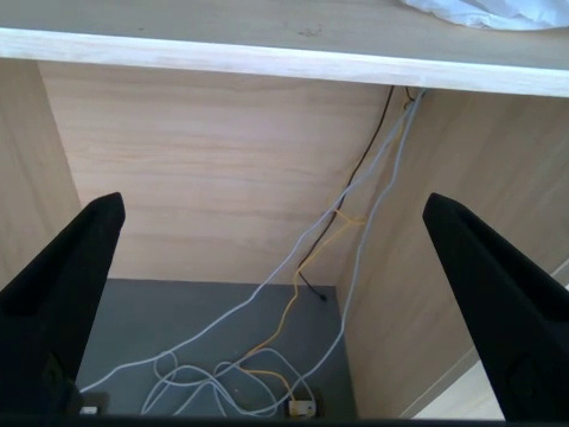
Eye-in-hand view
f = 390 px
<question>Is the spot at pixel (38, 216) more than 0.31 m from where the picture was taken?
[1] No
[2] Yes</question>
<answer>2</answer>
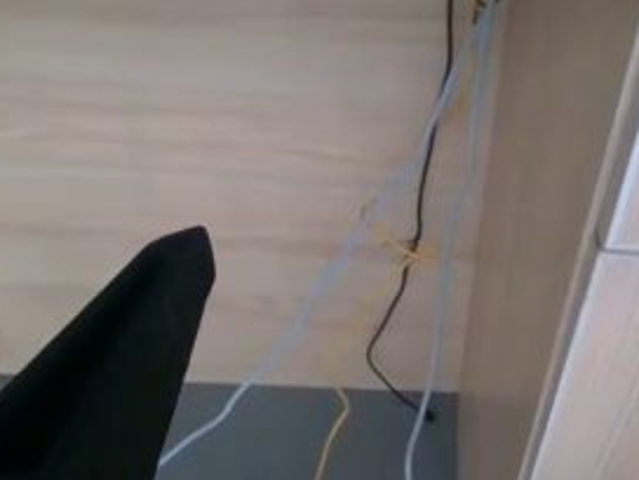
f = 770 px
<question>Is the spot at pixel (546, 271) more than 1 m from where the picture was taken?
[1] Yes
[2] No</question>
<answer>2</answer>
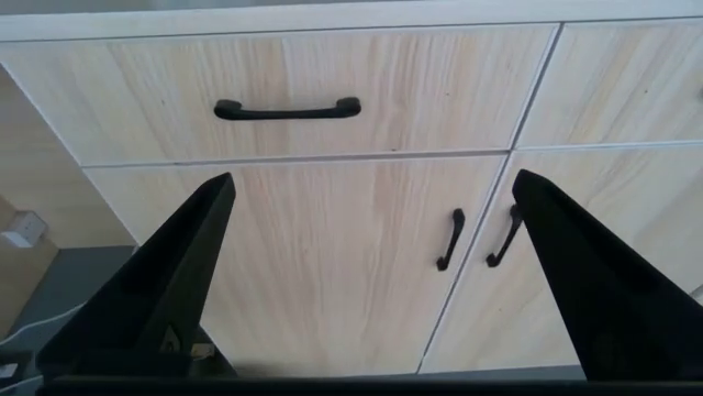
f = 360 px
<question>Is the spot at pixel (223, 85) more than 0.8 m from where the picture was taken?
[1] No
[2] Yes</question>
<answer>1</answer>
